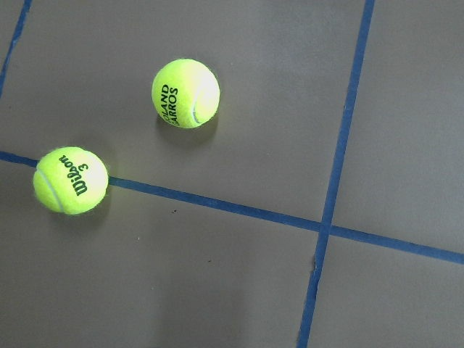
Query: I'm curious how wide the tennis ball at 185,87 is.
1) 0.065 m
2) 0.137 m
Result: 1
